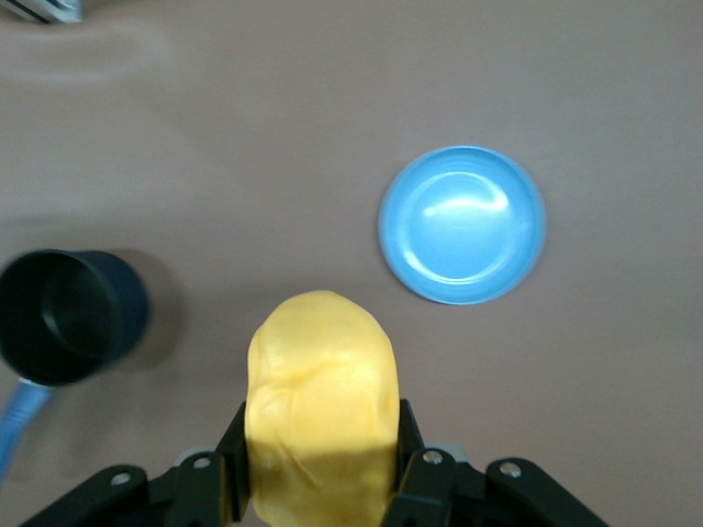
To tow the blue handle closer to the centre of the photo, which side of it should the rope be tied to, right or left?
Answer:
right
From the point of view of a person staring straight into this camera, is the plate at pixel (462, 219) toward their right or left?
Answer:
left
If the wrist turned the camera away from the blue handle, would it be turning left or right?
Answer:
right
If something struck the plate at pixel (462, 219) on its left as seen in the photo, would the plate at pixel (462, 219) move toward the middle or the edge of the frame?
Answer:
the edge
